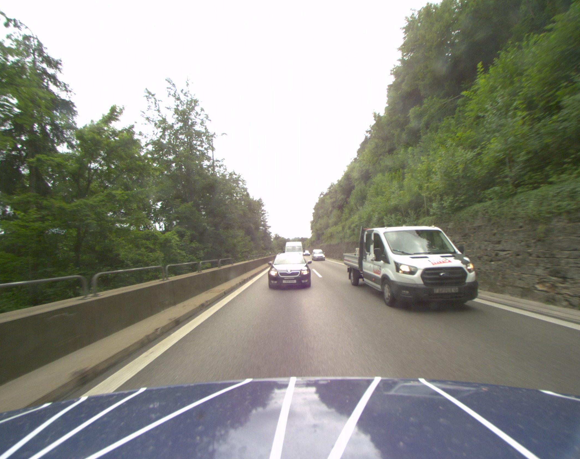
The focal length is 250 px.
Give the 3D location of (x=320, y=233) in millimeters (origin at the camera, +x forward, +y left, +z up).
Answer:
(77800, -9433, -1349)

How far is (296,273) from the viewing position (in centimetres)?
1107

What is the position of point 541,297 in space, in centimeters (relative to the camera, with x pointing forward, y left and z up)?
(588, -615, -166)

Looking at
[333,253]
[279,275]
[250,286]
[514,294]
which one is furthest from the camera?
[333,253]

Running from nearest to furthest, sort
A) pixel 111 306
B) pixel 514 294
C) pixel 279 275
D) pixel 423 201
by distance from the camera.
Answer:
pixel 111 306, pixel 514 294, pixel 279 275, pixel 423 201

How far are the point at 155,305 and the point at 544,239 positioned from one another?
9.74 metres

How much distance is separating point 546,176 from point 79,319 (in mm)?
11392

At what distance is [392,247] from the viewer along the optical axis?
936cm

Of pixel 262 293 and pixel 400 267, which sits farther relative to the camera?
pixel 262 293

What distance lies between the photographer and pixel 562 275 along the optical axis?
219 inches

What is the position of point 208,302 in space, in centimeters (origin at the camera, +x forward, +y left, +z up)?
(756, 251, -227)

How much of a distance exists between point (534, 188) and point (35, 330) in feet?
38.8

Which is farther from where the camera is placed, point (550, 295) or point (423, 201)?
point (423, 201)

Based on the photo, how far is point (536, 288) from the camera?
6039 millimetres

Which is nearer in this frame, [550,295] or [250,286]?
[550,295]

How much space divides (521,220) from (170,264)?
74.0 feet

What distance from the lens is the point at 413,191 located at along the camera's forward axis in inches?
589

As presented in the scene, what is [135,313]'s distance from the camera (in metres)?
5.07

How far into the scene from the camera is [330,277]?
556 inches

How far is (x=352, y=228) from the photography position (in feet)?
93.9

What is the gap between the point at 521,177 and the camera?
24.3 ft

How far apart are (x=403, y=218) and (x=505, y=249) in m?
9.19

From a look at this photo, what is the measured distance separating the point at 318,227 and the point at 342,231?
39242 millimetres
